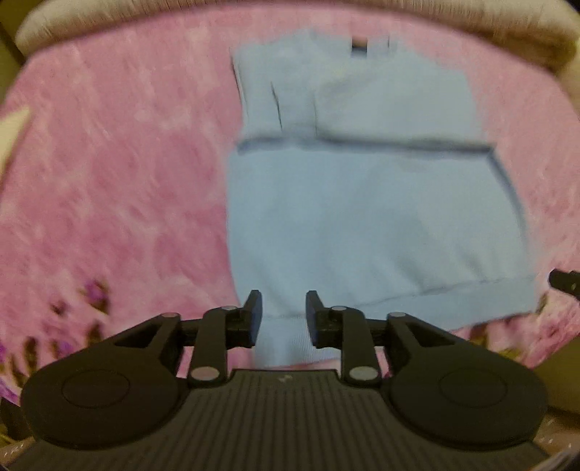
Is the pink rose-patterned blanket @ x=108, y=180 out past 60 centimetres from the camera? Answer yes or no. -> no
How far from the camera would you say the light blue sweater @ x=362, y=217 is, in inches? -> 12.8 inches
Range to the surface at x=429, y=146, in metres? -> 0.369 metres
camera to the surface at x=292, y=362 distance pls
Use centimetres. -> 28.0 centimetres
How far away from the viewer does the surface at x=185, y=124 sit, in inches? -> 14.7 inches
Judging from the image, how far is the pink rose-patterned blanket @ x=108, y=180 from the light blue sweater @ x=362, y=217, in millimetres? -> 374 millimetres
